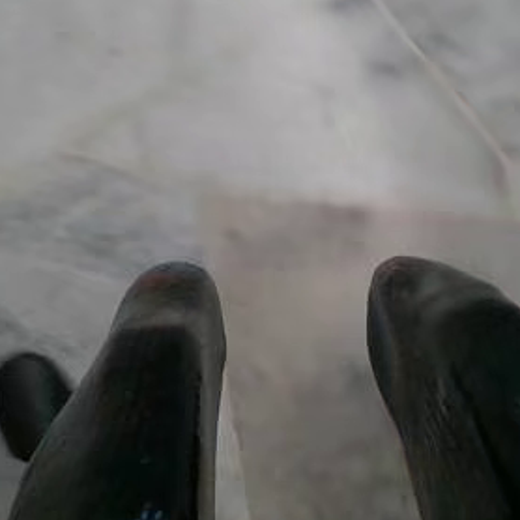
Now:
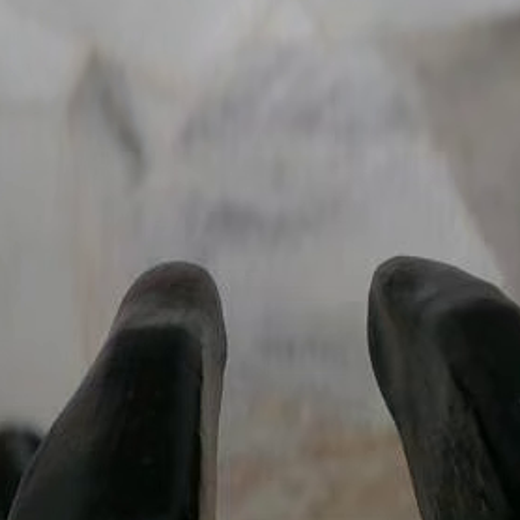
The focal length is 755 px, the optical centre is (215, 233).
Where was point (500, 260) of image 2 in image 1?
[243, 447]
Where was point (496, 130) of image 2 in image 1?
[284, 315]
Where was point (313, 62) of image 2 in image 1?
[126, 193]
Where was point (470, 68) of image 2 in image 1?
[280, 246]
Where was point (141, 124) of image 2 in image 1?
out of view
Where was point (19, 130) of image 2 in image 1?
out of view
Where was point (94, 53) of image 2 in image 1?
out of view
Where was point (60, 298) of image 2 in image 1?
out of view
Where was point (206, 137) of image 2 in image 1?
out of view
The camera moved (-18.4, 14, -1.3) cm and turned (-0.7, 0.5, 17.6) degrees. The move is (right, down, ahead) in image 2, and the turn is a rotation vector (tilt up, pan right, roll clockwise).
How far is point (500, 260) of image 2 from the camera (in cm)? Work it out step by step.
Match in image 1: (243, 447)
Lens distortion: small
Corrected for the turn = (243, 447) rotated by (0.7, -0.5, -17.6) degrees = (298, 420)
Shift in x = 298 - 500 = -202 px
Pixels from centre = 298 - 215 = 83 px
Depth = (focal length · move right - pixels from centre · move ahead) / shift = (755 · (-18.4) - 83 · (-1.3)) / (-202) = (-13892 - (-107.9)) / (-202) = -13784.1 / (-202) = 68.2 cm
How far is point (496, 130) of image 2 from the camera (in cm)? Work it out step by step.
Match in image 1: (284, 315)
Lens distortion: small
Corrected for the turn = (284, 315) rotated by (0.7, -0.5, -17.6) degrees = (298, 282)
Shift in x = 298 - 496 = -198 px
Pixels from centre = 298 - 215 = 83 px
Depth = (focal length · move right - pixels from centre · move ahead) / shift = (755 · (-18.4) - 83 · (-1.3)) / (-198) = (-13892 - (-107.9)) / (-198) = -13784.1 / (-198) = 69.6 cm
